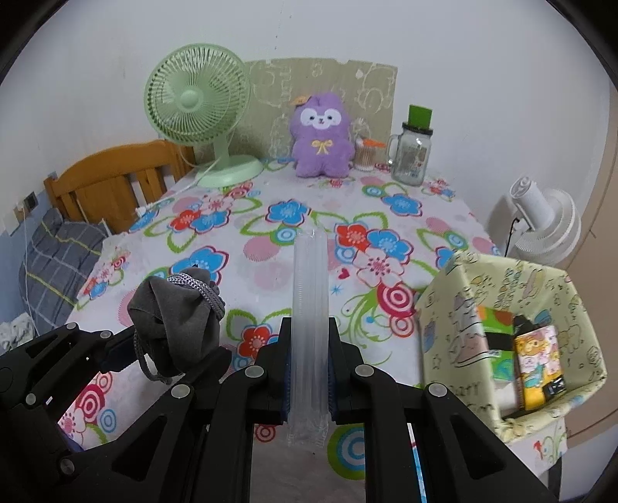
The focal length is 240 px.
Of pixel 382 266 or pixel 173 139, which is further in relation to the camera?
pixel 173 139

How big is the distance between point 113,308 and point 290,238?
28.0 centimetres

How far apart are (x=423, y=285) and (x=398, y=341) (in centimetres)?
9.2

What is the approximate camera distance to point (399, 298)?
263mm

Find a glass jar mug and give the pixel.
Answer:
(410, 154)

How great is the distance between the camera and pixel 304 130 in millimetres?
462

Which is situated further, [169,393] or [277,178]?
[277,178]

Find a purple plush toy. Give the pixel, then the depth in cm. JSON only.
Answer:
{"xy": [322, 135], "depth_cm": 45.4}

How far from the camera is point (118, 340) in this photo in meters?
0.092

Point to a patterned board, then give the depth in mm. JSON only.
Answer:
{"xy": [370, 88], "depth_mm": 459}

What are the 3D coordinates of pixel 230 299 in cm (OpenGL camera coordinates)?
(-8.9, -4.0, -26.5)

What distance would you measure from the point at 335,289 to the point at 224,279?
13.7 cm

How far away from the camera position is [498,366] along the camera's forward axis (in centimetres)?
13.4

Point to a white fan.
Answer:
[541, 220]

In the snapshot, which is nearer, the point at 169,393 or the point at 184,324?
the point at 169,393

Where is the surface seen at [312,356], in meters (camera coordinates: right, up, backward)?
(0.002, -0.036, -0.090)

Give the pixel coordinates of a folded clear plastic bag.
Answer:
(309, 294)

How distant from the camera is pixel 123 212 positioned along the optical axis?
706mm

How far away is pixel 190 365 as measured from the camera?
3.89 inches

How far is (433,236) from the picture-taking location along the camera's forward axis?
0.351 meters

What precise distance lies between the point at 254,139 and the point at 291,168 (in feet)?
0.500

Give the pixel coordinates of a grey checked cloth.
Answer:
(58, 263)

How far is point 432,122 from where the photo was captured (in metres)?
0.491
